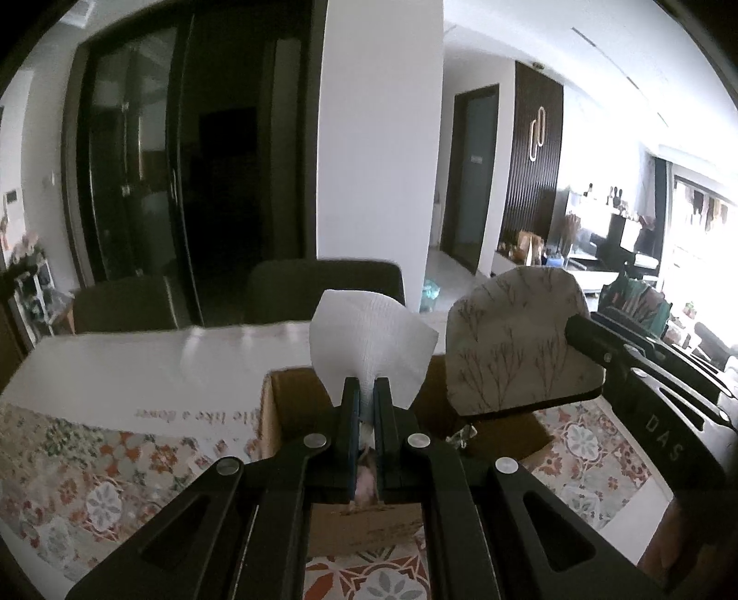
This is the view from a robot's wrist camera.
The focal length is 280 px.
In this image, the depth of the spot at pixel 420,183 is roughly 130.1 centimetres.
Of the two, the spot at pixel 577,198 and the spot at pixel 462,532, the one nearest the camera is the spot at pixel 462,532.
In this image, the spot at pixel 412,149 is behind the spot at pixel 277,495 by roughly 114.3 centimetres.
Comparing the spot at pixel 576,177 and the spot at pixel 283,408, the smaller distance from the camera belongs to the spot at pixel 283,408.
The direct distance between the spot at pixel 462,532 and the spot at pixel 577,198 works out to 338.3 centimetres.
The spot at pixel 277,495 and the spot at pixel 420,183 sit about 145.7 centimetres from each other.
